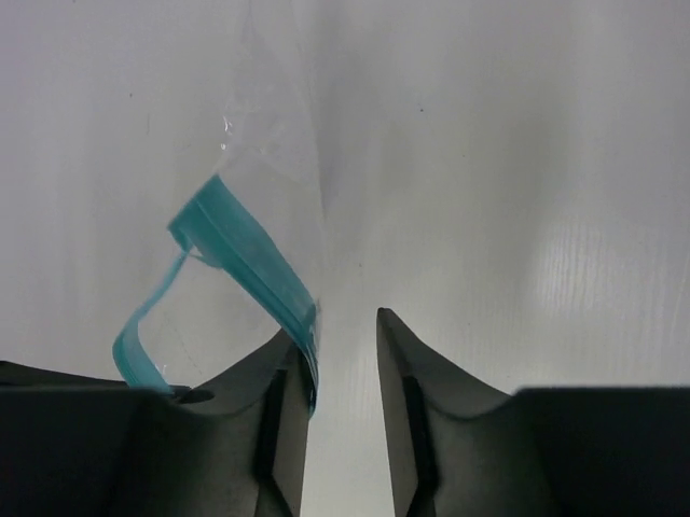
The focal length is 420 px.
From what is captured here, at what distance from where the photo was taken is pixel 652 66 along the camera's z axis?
0.21 metres

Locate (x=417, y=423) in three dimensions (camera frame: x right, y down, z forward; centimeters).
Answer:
(1.0, 2.4, 6.3)

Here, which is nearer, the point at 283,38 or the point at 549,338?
the point at 549,338

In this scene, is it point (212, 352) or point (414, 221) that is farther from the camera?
point (212, 352)

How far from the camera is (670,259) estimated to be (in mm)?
218

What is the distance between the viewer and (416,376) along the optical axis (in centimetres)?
8.5

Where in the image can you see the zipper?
(253, 264)

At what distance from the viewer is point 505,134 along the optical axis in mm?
243

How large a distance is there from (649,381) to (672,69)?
163mm

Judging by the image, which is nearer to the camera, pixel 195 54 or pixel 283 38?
pixel 283 38

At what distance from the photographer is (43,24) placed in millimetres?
382

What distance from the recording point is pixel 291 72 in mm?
285

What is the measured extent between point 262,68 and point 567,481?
12.29 inches

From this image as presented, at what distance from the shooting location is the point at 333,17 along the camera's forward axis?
0.904 feet

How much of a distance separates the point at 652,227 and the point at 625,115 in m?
0.06

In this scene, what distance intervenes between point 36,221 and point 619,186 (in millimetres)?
494

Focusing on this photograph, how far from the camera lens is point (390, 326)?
122mm

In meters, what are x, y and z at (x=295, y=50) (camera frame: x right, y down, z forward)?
(-0.037, -0.146, 0.287)
